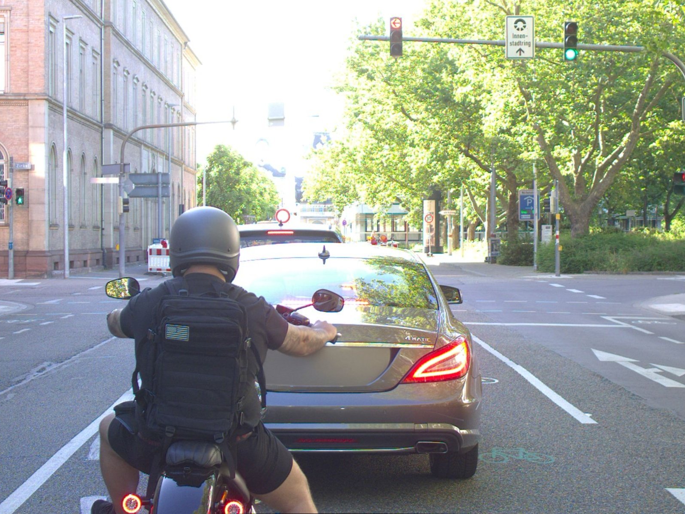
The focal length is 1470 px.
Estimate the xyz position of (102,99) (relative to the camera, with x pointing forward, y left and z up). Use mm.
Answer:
(57101, 9346, 6094)

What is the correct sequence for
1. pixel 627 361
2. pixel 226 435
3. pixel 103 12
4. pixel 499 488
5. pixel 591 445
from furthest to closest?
pixel 103 12
pixel 627 361
pixel 591 445
pixel 499 488
pixel 226 435

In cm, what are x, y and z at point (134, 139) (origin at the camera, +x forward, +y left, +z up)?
(6404, 910, 510)

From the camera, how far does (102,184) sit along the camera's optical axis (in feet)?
188

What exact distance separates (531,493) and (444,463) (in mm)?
641

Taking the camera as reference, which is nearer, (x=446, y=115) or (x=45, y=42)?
(x=45, y=42)

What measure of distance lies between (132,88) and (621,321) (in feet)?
133

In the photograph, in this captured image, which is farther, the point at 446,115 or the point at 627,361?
the point at 446,115

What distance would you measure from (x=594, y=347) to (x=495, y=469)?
1083 cm

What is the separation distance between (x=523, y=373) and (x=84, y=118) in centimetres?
3958

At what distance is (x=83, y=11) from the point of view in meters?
53.3

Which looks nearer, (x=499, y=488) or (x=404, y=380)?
(x=404, y=380)

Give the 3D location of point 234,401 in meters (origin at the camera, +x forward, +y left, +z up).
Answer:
(4.87, 0.36, -0.48)

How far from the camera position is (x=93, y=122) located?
181 ft

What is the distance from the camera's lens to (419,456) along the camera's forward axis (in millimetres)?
7942

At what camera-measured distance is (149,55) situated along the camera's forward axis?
226 ft

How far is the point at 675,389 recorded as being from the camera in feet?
48.1

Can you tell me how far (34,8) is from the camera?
4817 centimetres

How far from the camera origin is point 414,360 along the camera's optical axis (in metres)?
7.99

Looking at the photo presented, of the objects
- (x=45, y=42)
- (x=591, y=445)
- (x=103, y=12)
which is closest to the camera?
(x=591, y=445)

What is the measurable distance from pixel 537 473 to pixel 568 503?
1.00 metres

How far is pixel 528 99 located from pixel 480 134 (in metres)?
14.0

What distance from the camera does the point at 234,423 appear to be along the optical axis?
16.3 feet
